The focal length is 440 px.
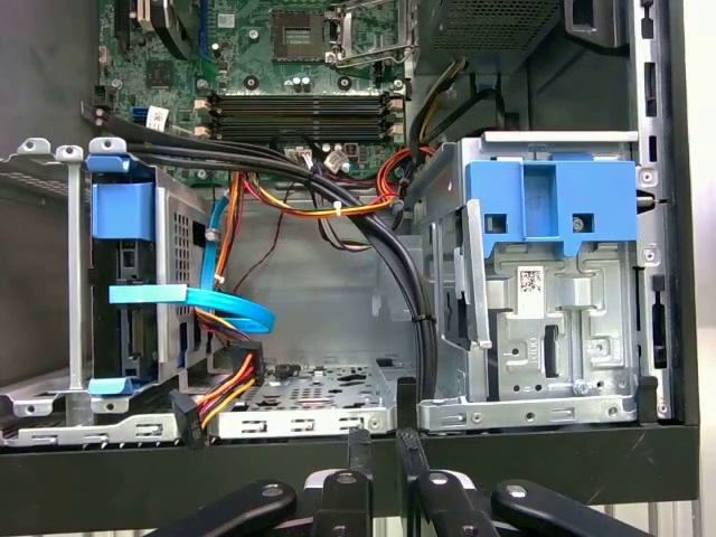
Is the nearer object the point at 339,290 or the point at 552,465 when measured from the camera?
the point at 552,465

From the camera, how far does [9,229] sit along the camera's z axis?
0.252 metres

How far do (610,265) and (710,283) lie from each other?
0.043 meters

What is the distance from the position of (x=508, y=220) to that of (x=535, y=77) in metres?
0.222

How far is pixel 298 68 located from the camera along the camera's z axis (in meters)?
0.356

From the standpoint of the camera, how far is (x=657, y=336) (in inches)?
8.40

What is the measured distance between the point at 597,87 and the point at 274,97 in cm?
23.0

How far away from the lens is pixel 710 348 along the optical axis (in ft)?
0.670

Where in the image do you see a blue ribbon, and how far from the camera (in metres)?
[225, 303], 0.204 metres

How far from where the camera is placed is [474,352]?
214mm

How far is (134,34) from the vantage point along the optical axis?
0.348 meters

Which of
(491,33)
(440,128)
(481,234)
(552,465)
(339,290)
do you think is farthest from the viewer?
(339,290)

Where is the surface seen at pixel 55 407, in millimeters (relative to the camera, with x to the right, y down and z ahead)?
(-143, 64, 206)

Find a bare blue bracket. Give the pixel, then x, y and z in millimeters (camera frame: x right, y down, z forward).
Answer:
[548, 214], at (92, -28, 212)

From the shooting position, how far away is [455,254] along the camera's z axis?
0.685 ft

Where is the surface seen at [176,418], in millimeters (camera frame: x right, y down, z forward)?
(-79, 63, 191)

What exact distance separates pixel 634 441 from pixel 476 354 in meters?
0.082

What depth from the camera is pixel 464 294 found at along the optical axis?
0.676 feet

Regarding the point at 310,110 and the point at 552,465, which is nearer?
the point at 552,465
